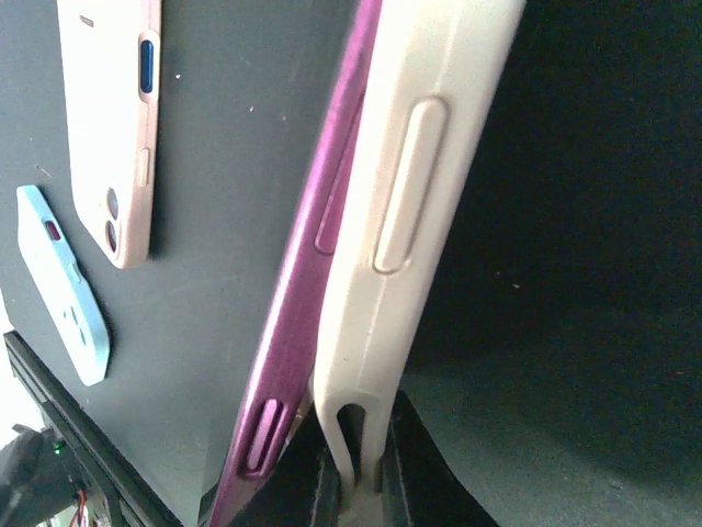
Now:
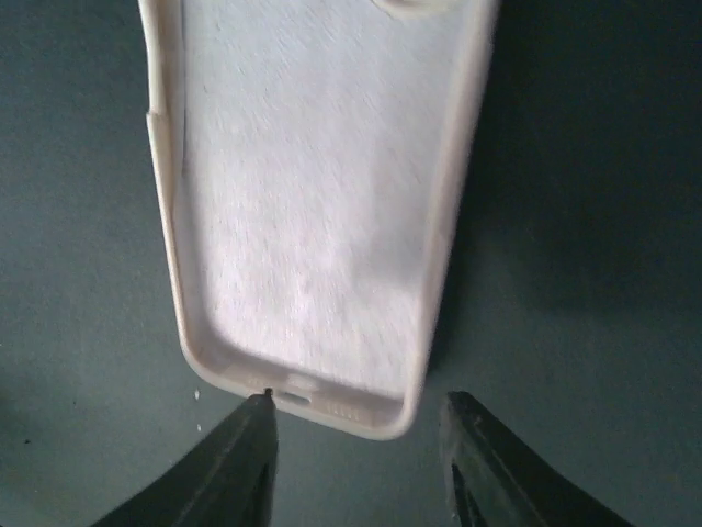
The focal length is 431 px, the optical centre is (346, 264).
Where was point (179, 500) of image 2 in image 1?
on the gripper
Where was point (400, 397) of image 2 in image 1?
out of view
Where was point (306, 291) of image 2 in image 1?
out of view
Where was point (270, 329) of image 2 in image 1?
out of view
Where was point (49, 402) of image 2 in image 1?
out of view
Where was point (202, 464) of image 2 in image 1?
on the gripper
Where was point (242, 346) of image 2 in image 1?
out of view
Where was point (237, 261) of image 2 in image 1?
out of view
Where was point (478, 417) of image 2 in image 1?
on the gripper
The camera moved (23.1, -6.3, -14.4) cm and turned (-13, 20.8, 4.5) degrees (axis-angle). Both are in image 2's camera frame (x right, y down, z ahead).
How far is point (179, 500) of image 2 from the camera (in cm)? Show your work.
Same point in image 1: it moves with the camera, so can't triangulate
Depth ≈ 5.6 cm
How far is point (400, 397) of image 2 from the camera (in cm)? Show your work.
Same point in image 1: out of view, so can't triangulate
Depth ≈ 12.6 cm
